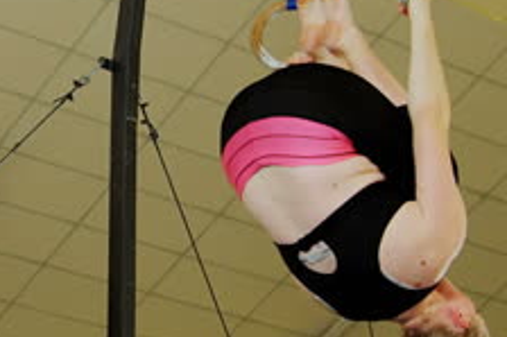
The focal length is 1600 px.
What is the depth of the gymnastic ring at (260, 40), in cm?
373.8
